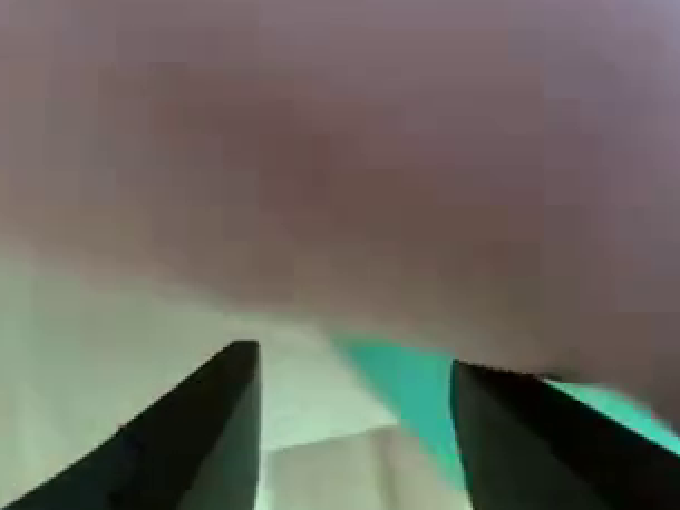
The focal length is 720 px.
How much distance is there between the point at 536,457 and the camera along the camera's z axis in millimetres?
78

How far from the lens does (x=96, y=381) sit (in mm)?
144

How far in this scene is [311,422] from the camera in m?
0.16

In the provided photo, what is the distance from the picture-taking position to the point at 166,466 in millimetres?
65

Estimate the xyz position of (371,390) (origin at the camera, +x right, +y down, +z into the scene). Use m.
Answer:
(0.007, 0.031, 0.163)

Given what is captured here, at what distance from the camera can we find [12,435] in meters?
0.14

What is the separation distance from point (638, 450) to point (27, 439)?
0.11 metres

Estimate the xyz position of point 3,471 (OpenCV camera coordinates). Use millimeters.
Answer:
(-66, 42, 137)

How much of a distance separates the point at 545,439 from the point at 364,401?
8.9 centimetres

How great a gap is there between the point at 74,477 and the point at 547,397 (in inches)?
2.09

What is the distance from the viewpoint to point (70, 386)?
5.61 inches

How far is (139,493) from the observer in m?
0.06

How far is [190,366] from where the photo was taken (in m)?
0.15

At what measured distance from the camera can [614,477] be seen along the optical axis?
67mm

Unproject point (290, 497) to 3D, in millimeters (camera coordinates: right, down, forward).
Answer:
(-11, 53, 156)
